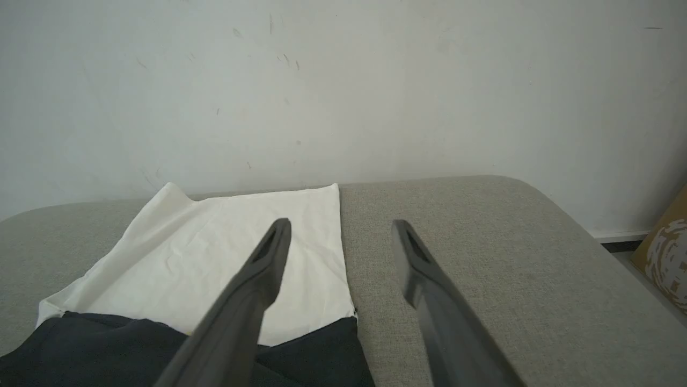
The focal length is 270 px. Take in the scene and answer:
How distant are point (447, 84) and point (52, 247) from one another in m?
0.716

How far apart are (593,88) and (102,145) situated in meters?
1.039

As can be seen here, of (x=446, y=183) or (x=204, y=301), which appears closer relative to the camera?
(x=204, y=301)

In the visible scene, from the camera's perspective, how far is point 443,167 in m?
0.599

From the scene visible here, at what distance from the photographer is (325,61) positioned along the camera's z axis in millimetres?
476

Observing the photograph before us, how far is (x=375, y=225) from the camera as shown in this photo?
36.7 cm

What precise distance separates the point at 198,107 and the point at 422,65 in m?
0.442

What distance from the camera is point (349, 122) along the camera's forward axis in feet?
1.784

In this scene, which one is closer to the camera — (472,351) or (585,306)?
(472,351)

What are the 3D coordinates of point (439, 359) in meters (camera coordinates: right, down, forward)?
(0.024, 0.040, 0.063)

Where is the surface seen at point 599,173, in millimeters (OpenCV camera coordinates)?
(612, -45, 603)

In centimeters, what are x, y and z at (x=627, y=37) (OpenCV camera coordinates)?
(51.9, -28.1, 44.3)

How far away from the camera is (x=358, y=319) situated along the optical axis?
0.253 m

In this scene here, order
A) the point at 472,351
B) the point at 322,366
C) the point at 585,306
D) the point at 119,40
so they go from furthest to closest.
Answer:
the point at 119,40 → the point at 585,306 → the point at 322,366 → the point at 472,351

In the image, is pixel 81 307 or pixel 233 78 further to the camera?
pixel 233 78

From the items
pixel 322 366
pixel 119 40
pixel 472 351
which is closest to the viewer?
pixel 472 351

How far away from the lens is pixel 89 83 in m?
0.503

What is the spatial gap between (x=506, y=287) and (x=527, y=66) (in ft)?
1.396

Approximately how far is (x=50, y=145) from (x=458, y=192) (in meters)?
0.884

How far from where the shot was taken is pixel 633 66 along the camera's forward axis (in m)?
0.470

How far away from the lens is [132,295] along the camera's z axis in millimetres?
292

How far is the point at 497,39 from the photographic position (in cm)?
45.3

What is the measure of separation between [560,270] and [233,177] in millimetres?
612
